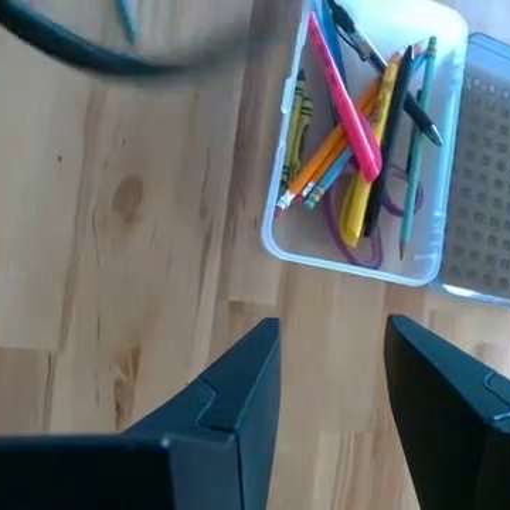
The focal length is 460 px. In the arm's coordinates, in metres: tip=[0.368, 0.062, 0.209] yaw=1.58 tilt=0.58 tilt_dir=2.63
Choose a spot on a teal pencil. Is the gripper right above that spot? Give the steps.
Teal pencil: at (415, 148)
Going straight down, the gripper lands at: (198, 325)
Error right in the picture ≈ 0.162 m
Error up in the picture ≈ 0.139 m
Picture right, in the arm's axes = (cos(yaw), sin(yaw)) = (cos(1.58), sin(1.58)) = (-0.009, 1.000)
Picture up, in the arm's axes = (-sin(yaw), cos(yaw)) = (-1.000, -0.009)
Move = error right × picture right + error up × picture up = 0.162 × (-0.009, 1.000) + 0.139 × (-1.000, -0.009) = (-0.140, 0.161) m
Target = tip + move = (0.368, 0.062) + (-0.140, 0.161) = (0.228, 0.223) m
Length of the move = √((-0.140)² + 0.161²) = 0.213 m
Lined up (within 0.02 m)? 0.213 ≥ 0.02, so no
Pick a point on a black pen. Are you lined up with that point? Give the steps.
Black pen: at (400, 91)
Going straight down, the gripper lands at: (198, 325)
Error right in the picture ≈ 0.142 m
Error up in the picture ≈ 0.177 m
Picture right, in the arm's axes = (cos(yaw), sin(yaw)) = (cos(1.58), sin(1.58)) = (-0.009, 1.000)
Picture up, in the arm's axes = (-sin(yaw), cos(yaw)) = (-1.000, -0.009)
Move = error right × picture right + error up × picture up = 0.142 × (-0.009, 1.000) + 0.177 × (-1.000, -0.009) = (-0.178, 0.140) m
Target = tip + move = (0.368, 0.062) + (-0.178, 0.140) = (0.190, 0.202) m
Length of the move = √((-0.178)² + 0.140²) = 0.226 m
Lined up (within 0.02 m)? 0.226 ≥ 0.02, so no
